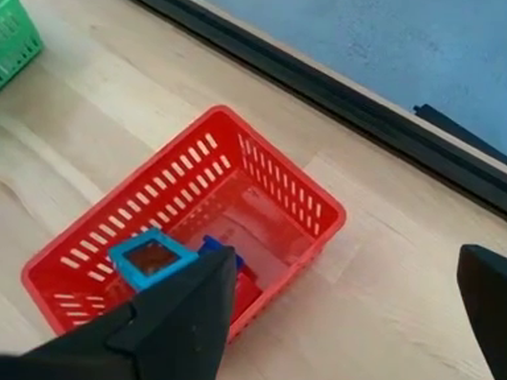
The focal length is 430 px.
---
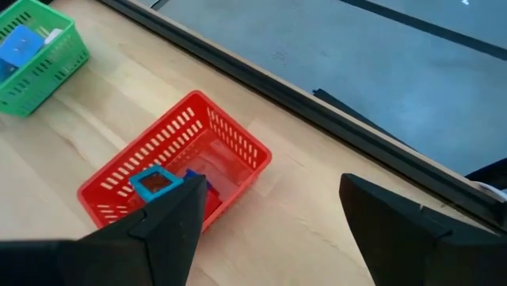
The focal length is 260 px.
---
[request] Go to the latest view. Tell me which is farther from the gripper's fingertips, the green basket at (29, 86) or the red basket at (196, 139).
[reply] the green basket
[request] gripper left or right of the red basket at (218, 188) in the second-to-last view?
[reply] right
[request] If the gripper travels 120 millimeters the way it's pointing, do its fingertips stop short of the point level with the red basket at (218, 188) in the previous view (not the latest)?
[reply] yes
